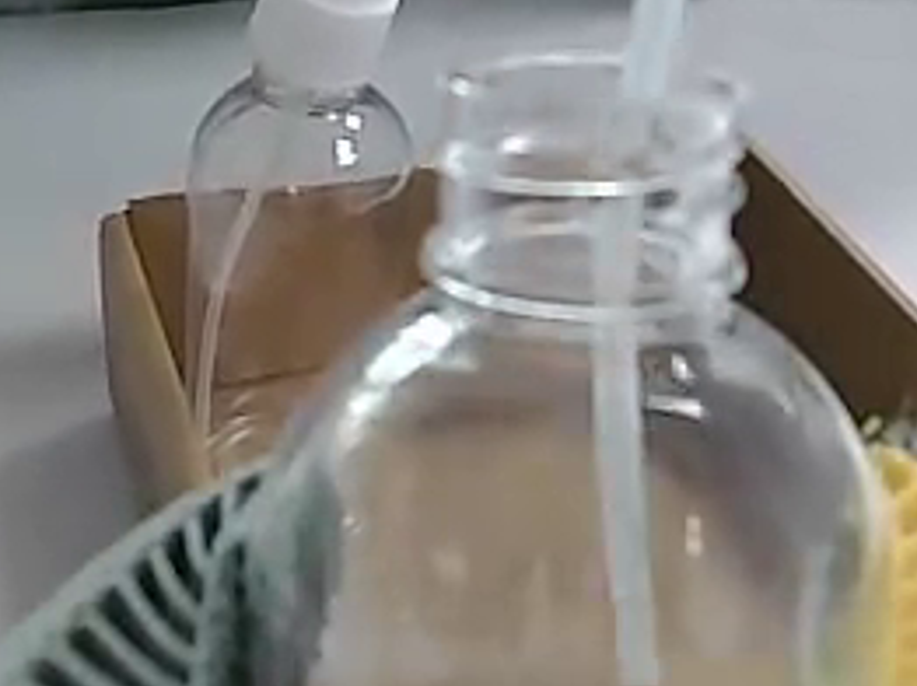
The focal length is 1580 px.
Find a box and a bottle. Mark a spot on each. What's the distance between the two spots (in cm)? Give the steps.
Box: pixel (897, 372), depth: about 33.9 cm
Bottle: pixel (299, 169), depth: about 29.9 cm
Difference in the image plane: about 13.1 cm
Depth difference = 33.9 - 29.9 = 4.0 cm
Distance = sqrt(difference in the image plane^2 + depth difference^2) = sqrt(13.1^2 + 4.0^2) = 13.7 cm
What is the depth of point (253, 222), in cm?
30.4
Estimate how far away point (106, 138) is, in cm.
43.5
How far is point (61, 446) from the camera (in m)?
0.337
